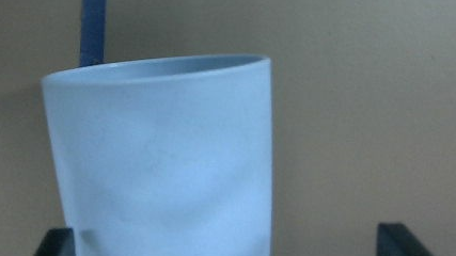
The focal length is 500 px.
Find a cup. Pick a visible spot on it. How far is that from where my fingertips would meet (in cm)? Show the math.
Where the fingertips would meet: at (222, 237), depth ≈ 16.0 cm
Cup: at (160, 142), depth ≈ 14.5 cm
Forward = object depth - fingertip depth = 14.5 - 16.0 = -1.5 cm
Right of the fingertips ≈ -1.9 cm
Down from the fingertips ≈ -3.4 cm
Straight-line distance = √(forward² + right² + down²) = √((-1.5)² + (-1.9)² + (-3.4)²) = 4.2 cm
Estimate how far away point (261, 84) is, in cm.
16.6
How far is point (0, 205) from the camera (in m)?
0.201
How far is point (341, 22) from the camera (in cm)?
22.5
